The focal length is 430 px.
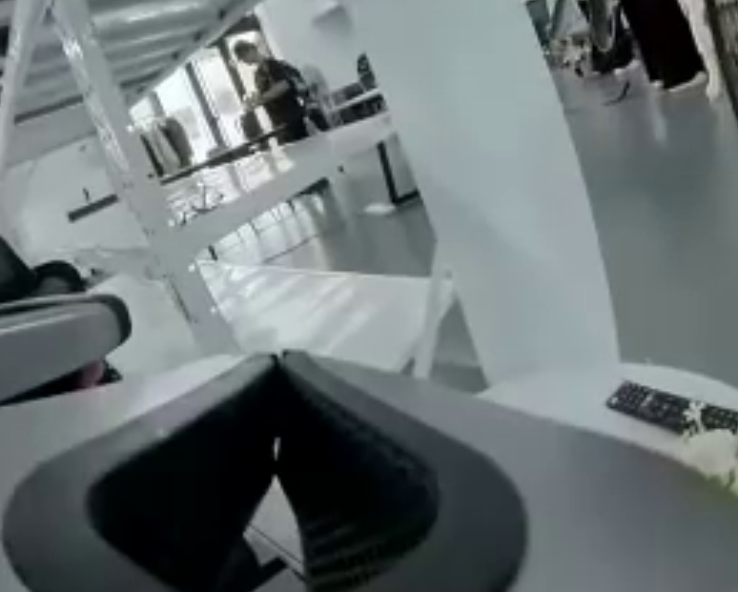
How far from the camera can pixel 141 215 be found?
0.45m

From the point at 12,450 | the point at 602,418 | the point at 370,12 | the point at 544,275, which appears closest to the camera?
the point at 12,450

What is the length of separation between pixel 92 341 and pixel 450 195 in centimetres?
65.3

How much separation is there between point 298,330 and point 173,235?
64.9cm

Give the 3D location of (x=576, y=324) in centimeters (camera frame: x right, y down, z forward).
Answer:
(38.9, 6.8, 82.8)

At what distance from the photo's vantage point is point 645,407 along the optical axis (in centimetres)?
49.9

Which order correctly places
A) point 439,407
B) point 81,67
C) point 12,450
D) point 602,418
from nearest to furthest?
point 12,450, point 439,407, point 81,67, point 602,418

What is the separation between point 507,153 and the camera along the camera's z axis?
65.2 cm

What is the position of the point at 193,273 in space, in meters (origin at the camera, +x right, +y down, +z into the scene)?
(-0.209, -0.020, 0.500)

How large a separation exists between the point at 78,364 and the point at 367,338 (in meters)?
0.82

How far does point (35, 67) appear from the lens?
0.69 meters

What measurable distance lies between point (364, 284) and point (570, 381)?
701mm

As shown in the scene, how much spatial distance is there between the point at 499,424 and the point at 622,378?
1.848 ft

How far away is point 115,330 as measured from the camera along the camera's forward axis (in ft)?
0.57

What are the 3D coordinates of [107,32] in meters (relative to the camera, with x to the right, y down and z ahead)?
(-0.574, -0.549, 0.709)

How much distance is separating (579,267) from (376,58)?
542mm

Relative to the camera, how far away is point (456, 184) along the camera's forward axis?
71.9cm

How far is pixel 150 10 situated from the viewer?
0.70 m

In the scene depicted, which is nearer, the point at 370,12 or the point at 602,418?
the point at 602,418

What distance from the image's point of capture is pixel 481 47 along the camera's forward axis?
0.58 m

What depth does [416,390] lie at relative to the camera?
0.10 meters

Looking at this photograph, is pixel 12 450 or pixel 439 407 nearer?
pixel 12 450
